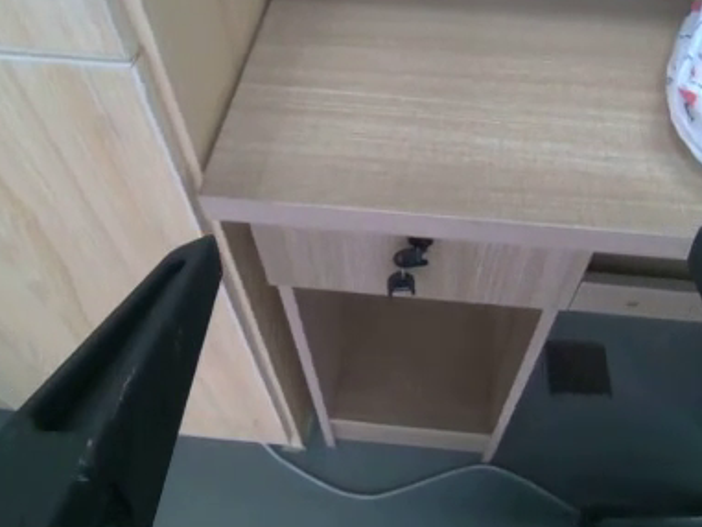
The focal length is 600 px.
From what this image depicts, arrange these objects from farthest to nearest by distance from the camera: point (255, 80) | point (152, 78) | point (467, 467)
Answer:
point (467, 467), point (255, 80), point (152, 78)

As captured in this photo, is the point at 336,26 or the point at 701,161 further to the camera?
the point at 336,26

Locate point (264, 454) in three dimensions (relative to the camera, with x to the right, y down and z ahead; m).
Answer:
(-0.152, 0.341, 1.090)

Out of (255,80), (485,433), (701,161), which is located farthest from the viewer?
(485,433)

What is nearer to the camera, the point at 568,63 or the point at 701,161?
the point at 701,161

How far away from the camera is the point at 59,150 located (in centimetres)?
47.1

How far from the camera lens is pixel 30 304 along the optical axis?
0.697m

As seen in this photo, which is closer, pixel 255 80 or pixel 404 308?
pixel 255 80

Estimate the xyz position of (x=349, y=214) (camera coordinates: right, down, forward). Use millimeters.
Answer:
(0, -36, 465)

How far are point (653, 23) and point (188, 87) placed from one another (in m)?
0.449

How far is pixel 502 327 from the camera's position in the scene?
2.878ft

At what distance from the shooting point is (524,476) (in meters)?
1.030

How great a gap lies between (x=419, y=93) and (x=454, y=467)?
73.5cm

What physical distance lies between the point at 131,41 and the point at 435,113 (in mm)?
244

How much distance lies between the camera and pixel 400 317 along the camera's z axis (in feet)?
3.502

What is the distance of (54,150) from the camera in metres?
0.472

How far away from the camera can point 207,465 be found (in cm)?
108.5

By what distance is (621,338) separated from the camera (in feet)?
3.822

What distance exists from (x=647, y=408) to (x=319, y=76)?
2.947 feet

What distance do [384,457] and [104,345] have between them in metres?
1.031

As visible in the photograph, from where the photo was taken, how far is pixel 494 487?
1.024 m

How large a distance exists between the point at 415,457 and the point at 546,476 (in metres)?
0.229

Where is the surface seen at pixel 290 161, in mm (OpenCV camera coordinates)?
(-47, -81, 492)
